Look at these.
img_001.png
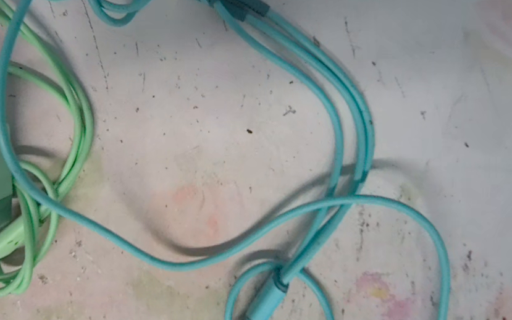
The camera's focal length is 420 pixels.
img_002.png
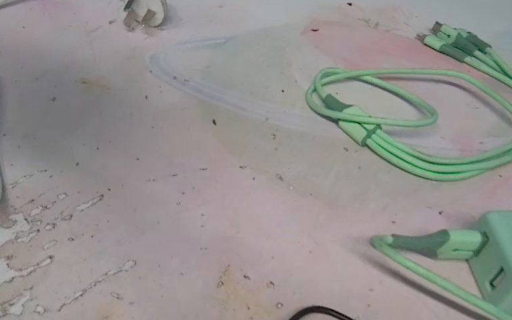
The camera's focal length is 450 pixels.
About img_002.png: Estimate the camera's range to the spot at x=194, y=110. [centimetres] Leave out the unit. 29.7
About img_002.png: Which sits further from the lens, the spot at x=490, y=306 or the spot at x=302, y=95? spot at x=302, y=95
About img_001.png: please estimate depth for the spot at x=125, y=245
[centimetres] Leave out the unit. 18.3
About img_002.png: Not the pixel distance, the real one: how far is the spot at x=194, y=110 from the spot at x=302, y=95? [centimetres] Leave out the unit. 7.5
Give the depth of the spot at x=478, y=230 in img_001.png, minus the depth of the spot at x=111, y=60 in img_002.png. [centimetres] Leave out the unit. -11.2
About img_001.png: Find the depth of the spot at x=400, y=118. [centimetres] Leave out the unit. 20.7
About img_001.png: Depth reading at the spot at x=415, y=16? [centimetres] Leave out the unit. 20.1
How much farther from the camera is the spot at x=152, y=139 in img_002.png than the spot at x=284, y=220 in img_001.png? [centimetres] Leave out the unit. 7.2
